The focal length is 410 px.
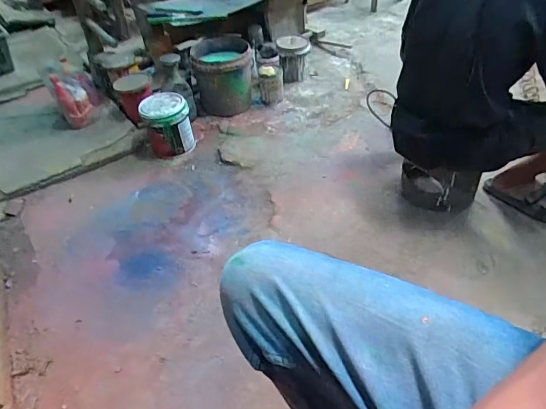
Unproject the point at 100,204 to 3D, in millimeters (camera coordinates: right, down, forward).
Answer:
(-631, -1, 1511)

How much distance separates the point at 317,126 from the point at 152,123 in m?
0.71

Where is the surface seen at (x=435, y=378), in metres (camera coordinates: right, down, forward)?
(0.129, 0.139, 0.329)

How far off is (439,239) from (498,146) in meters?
0.33

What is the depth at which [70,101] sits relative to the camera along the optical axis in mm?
1848

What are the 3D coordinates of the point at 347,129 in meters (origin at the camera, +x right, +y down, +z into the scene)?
(0.319, -0.321, 1.757)

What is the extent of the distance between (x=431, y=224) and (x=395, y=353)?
3.464ft

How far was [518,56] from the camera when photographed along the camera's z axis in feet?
3.46

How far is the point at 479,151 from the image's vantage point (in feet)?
3.69

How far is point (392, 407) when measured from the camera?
338 mm

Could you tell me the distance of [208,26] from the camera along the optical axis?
2087 mm

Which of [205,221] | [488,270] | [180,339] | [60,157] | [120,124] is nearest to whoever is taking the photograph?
[180,339]

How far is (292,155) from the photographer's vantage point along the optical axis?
5.418ft

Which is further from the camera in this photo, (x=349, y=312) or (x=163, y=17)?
(x=163, y=17)

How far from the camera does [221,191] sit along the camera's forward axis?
1.53 metres

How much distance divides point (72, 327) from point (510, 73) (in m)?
1.37

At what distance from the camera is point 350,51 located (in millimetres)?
2452

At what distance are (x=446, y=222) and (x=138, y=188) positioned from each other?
1.08 metres

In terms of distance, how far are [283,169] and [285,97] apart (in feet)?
1.88

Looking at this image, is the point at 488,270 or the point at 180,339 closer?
the point at 180,339

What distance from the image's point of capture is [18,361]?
42.10 inches

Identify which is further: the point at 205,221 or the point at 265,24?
the point at 265,24

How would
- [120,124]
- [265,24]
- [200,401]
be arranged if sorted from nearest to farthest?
[200,401]
[120,124]
[265,24]
